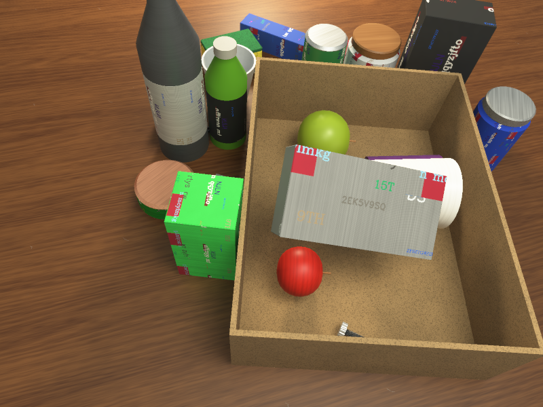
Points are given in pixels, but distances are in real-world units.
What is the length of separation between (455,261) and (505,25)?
61.6cm

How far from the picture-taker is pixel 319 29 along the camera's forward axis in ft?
2.140

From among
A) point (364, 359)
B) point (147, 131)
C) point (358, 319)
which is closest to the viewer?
point (364, 359)

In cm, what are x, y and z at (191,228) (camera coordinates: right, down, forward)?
(-8.4, 2.6, 44.2)

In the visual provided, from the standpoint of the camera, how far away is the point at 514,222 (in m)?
0.625

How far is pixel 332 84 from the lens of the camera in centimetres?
63.9

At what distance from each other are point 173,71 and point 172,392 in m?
0.370

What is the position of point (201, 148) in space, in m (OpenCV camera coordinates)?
(-0.106, -0.084, 0.643)

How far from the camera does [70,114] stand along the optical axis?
687mm

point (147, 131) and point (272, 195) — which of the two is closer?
point (272, 195)

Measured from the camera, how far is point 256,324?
515mm

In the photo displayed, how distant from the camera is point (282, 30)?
0.774 m

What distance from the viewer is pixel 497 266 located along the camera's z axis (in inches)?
18.97

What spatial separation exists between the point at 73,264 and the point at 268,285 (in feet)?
0.830

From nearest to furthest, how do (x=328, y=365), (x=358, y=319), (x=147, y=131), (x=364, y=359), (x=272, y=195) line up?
(x=364, y=359), (x=328, y=365), (x=358, y=319), (x=272, y=195), (x=147, y=131)

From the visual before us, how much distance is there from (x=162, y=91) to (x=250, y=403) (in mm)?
385

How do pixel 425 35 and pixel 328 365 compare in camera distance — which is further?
pixel 425 35

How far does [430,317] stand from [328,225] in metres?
0.210

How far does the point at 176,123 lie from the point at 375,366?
1.294 ft

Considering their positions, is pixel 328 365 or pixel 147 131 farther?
pixel 147 131

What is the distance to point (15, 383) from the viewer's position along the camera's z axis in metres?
0.465

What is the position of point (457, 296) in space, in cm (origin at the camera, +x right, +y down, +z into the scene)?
(24.3, 12.2, 55.1)

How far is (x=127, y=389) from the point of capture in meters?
0.469
